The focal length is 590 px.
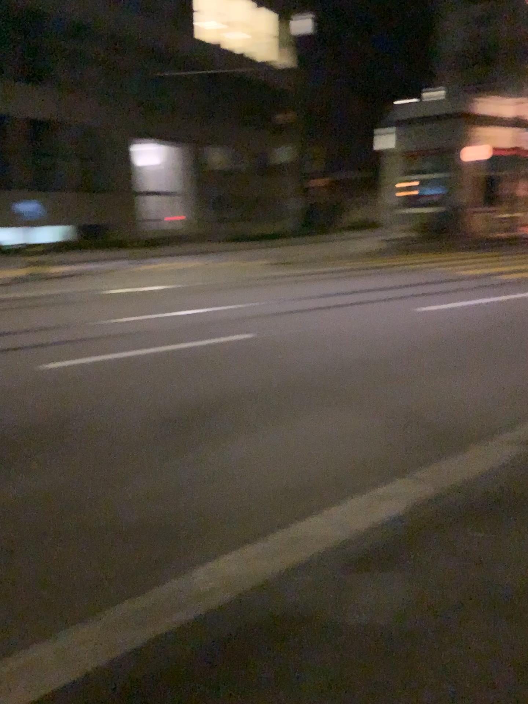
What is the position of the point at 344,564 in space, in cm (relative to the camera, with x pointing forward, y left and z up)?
(271, -37, -101)

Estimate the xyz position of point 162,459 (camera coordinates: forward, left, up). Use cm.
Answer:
(416, 71, -81)

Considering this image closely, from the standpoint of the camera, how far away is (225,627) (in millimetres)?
2314

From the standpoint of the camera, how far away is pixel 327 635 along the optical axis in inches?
88.5

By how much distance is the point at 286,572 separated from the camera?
2678 millimetres

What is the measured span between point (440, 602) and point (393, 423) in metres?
2.29

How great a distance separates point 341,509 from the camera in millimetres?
3260

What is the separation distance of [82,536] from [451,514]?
6.42ft

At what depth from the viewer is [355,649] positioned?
2.18 meters

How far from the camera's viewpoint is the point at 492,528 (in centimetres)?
292

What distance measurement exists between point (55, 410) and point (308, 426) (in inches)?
83.2

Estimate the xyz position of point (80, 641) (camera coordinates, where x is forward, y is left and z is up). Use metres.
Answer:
(2.30, 0.71, -1.16)

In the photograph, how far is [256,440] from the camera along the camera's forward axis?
4.48m

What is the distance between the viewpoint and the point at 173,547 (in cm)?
305

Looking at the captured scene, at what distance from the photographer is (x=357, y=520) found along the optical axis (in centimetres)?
310

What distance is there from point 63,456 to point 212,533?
1.52m

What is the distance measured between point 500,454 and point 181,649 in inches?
95.2
